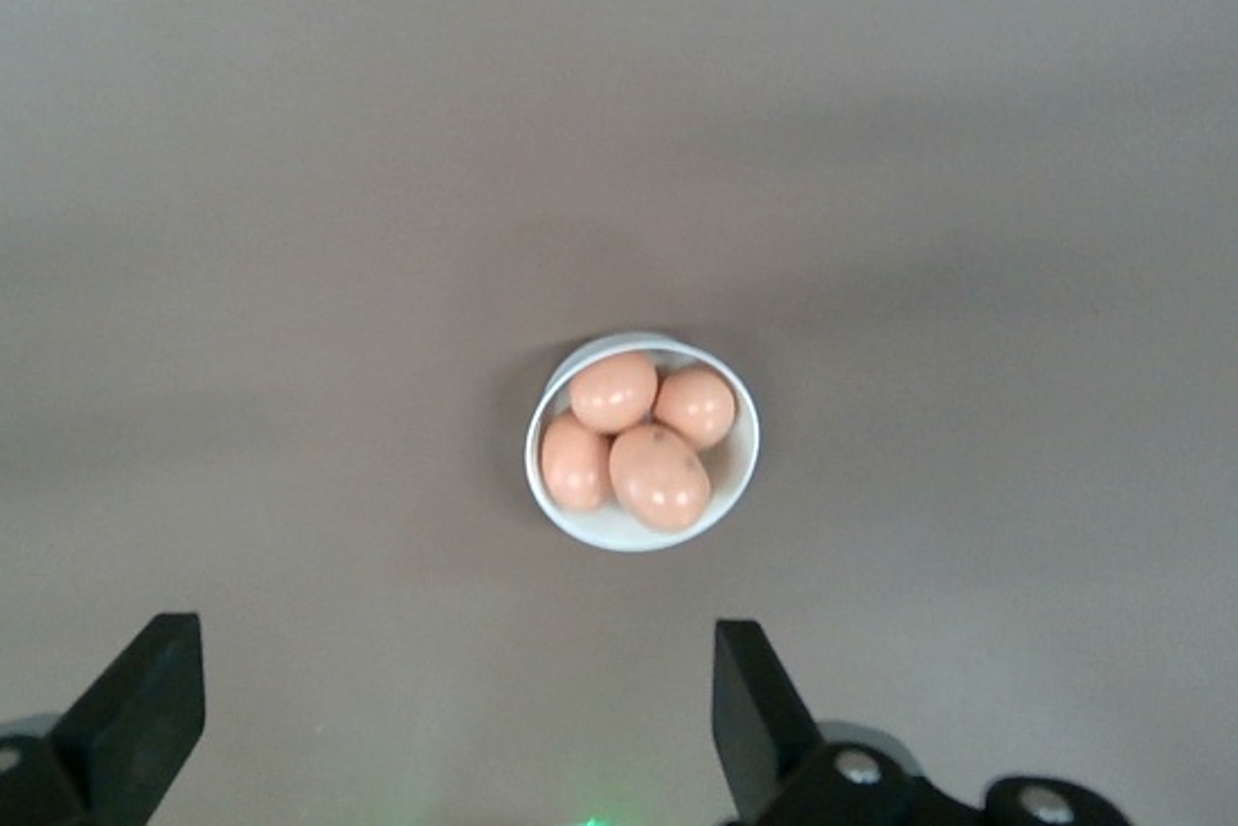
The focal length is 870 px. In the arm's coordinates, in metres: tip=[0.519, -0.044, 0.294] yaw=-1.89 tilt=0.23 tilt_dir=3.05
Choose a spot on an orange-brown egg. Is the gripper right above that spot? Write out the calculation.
Orange-brown egg: pixel (694, 406)
Spot straight below the gripper: (464, 244)
Gap right in the image ≈ 0.111 m
Gap up in the image ≈ -0.074 m
Image right, in the arm's axes = (cos(yaw), sin(yaw)) = (cos(-1.89), sin(-1.89)) = (-0.314, -0.949)
Image up, in the arm's axes = (-sin(yaw), cos(yaw)) = (0.949, -0.314)
Move = gap right * image right + gap up * image up = 0.111 * (-0.314, -0.949) + (-0.074) * (0.949, -0.314) = (-0.105, -0.082) m
Target = tip + move = (0.519, -0.044) + (-0.105, -0.082) = (0.414, -0.126) m
Distance to move = sqrt((-0.105)^2 + (-0.082)^2) = 0.133 m
Lined up (within 0.02 m)? 0.133 >= 0.02, so no
